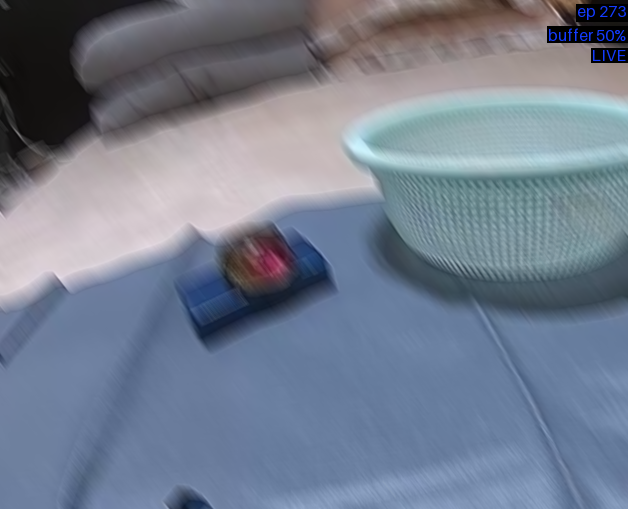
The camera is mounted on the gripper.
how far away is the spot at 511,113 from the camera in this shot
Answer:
roughly 422 mm
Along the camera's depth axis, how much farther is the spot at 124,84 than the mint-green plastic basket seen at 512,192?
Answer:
roughly 1151 mm
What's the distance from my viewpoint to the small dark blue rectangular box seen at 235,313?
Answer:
roughly 336 mm
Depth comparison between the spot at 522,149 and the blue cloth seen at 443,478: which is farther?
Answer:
the spot at 522,149
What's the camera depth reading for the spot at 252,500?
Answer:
roughly 210 mm
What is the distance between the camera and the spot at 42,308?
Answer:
roughly 456 mm
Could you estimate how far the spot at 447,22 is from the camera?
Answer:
roughly 1416 mm
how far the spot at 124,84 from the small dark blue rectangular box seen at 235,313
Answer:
roughly 1276 mm
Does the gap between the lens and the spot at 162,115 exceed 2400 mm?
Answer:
nope
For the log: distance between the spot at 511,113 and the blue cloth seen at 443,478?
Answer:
roughly 320 mm
